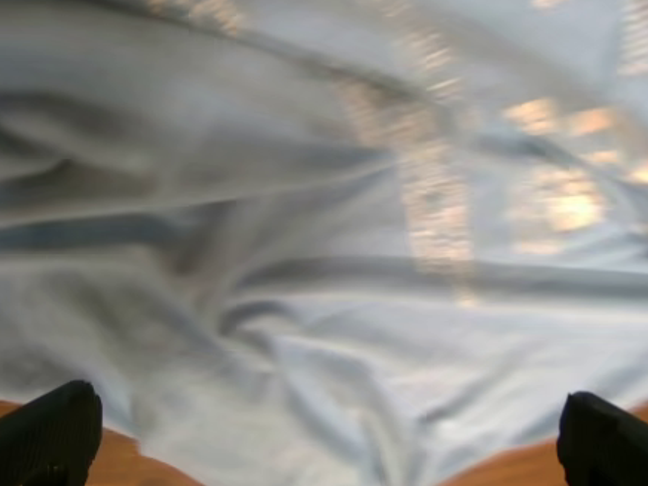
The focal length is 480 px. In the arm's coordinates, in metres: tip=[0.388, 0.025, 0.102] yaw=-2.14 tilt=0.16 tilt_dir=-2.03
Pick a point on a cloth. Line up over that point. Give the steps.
Cloth: pixel (355, 205)
Where the gripper would land: (287, 207)
Offset right in the picture ≈ 0.028 m
Offset up in the picture ≈ -0.001 m
Picture right, in the arm's axes = (cos(yaw), sin(yaw)) = (cos(-2.14), sin(-2.14)) = (-0.539, -0.842)
Picture up, in the arm's axes = (-sin(yaw), cos(yaw)) = (0.842, -0.539)
Move = offset right × picture right + offset up × picture up = 0.028 × (-0.539, -0.842) + (-0.001) × (0.842, -0.539) = (-0.016, -0.023) m
Goal = tip + move = (0.388, 0.025) + (-0.016, -0.023) = (0.372, 0.002) m
Distance to move = √((-0.016)² + (-0.023)²) = 0.028 m
Lined up already (within 0.02 m)? 0.028 ≥ 0.02, so no
